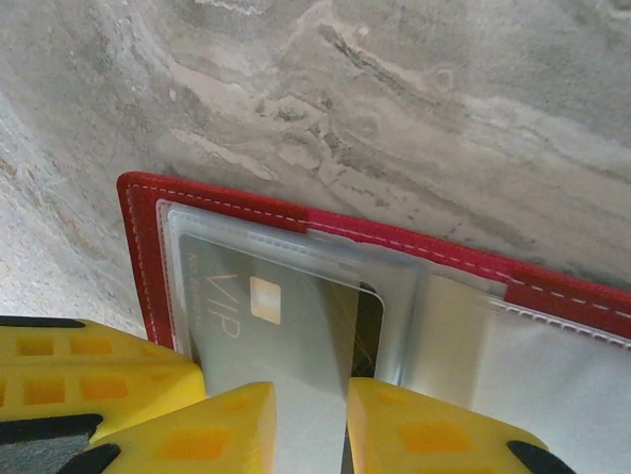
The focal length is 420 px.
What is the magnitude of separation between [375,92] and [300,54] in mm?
18

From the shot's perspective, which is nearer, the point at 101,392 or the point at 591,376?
the point at 591,376

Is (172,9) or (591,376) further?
(172,9)

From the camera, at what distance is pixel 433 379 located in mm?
84

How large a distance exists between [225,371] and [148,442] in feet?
0.160

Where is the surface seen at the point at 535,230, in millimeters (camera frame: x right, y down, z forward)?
(38, -1, 72)

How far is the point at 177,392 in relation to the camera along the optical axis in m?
0.105

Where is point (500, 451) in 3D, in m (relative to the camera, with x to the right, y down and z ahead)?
(0.027, 0.032, 0.061)

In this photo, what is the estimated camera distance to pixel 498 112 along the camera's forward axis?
0.069m

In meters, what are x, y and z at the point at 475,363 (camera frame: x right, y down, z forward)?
(0.030, 0.024, 0.079)

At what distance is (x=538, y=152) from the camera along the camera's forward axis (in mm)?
68

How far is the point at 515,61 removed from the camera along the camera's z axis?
65mm

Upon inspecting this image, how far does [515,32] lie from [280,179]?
54 mm

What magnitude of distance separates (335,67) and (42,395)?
94mm

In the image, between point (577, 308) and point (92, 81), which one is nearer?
point (577, 308)

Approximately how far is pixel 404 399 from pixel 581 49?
0.064 meters

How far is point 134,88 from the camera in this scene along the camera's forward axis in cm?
11.1

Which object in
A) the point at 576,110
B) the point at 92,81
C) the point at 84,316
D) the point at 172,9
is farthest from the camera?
the point at 84,316

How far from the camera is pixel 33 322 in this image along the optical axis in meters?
0.111

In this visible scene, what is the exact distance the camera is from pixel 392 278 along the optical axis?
80 millimetres

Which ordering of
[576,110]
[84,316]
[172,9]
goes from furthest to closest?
[84,316] > [172,9] > [576,110]

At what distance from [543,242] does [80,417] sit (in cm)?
9.6

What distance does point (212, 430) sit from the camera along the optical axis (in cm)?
7.0
